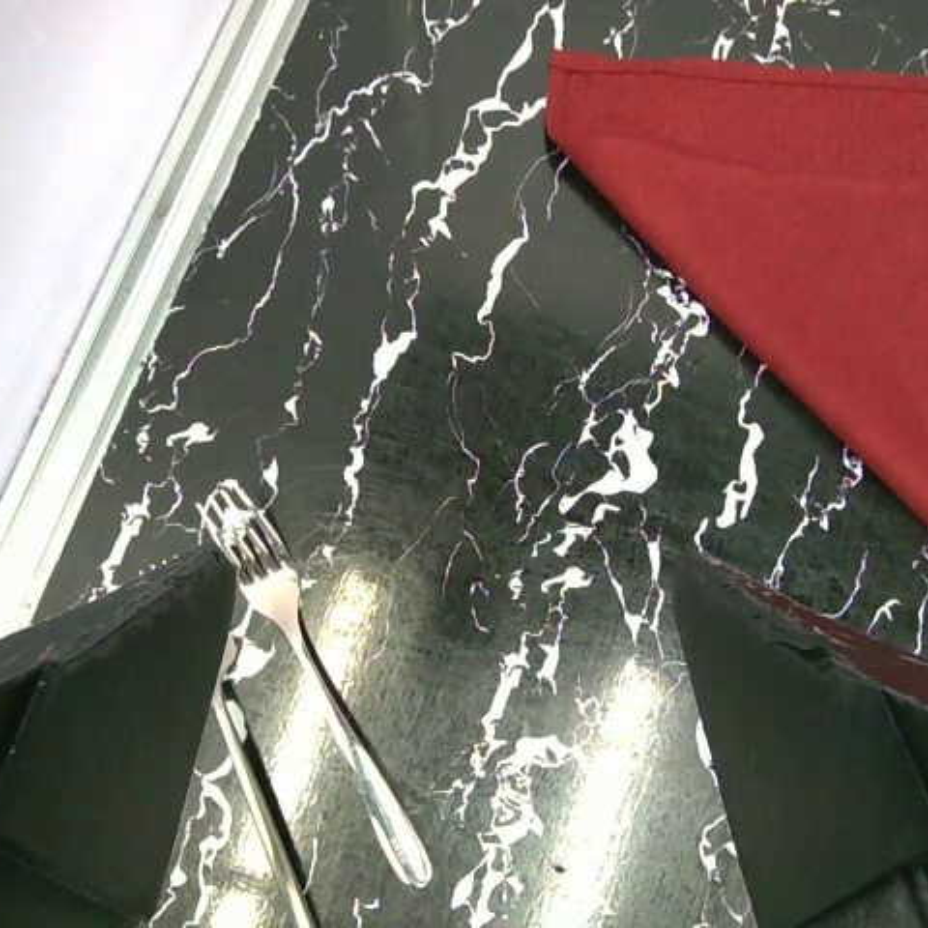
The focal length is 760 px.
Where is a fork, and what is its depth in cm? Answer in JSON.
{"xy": [242, 530], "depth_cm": 35.1}
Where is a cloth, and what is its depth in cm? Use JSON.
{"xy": [878, 227], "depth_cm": 36.9}
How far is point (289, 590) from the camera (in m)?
0.35
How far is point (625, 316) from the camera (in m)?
0.37
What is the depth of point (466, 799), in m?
0.33
